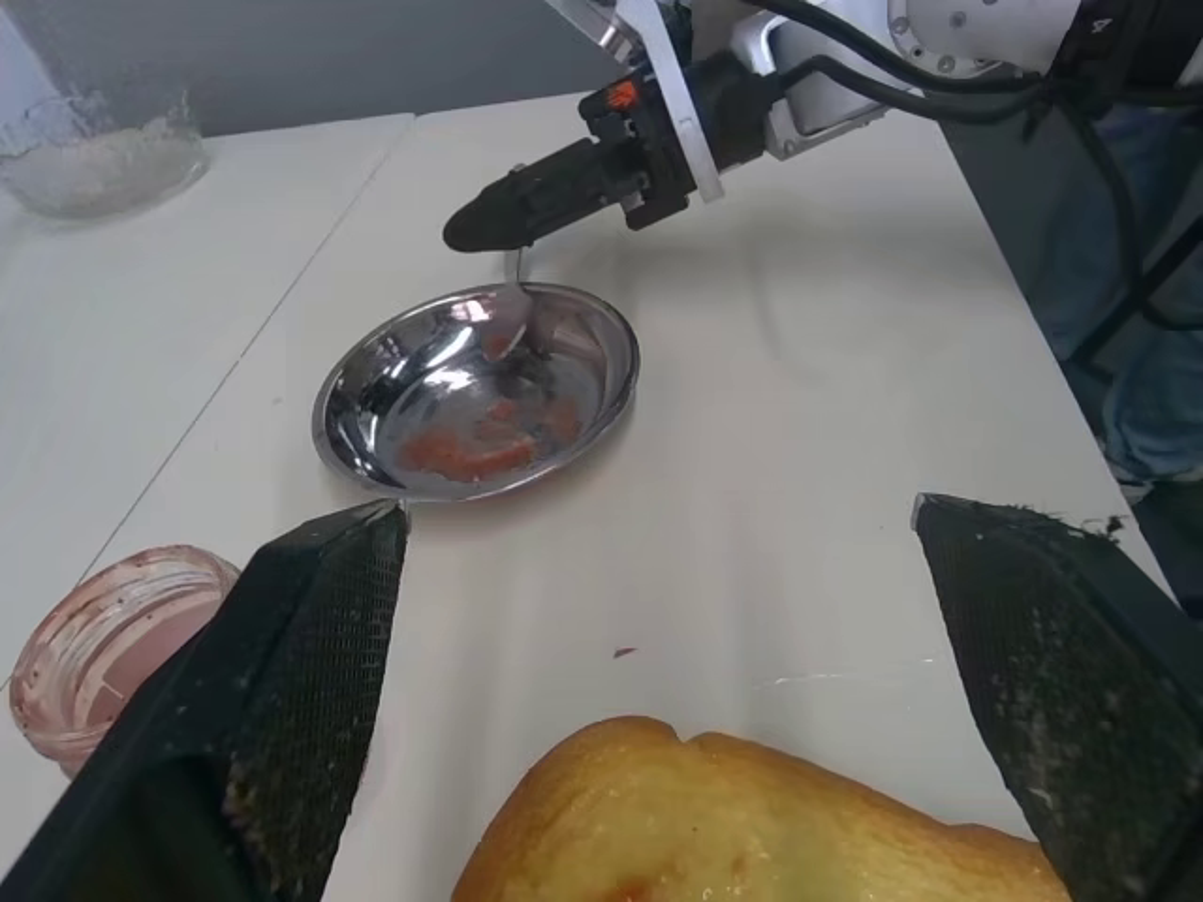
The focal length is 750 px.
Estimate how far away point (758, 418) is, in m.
0.300
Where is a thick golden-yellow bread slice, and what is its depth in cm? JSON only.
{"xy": [628, 812], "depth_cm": 18.4}
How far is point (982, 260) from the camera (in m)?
0.351
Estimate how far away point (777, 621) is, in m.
0.235
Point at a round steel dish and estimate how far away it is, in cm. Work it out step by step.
Pixel: (420, 418)
Endpoints: (316, 446), (635, 340)
Apparent span = √((635 − 316)² + (446 − 340)²) = 336 px
Real span ≈ 13.9 cm
Depth = focal length × real span / apparent span = 750 × 13.9 / 336 = 31.0 cm
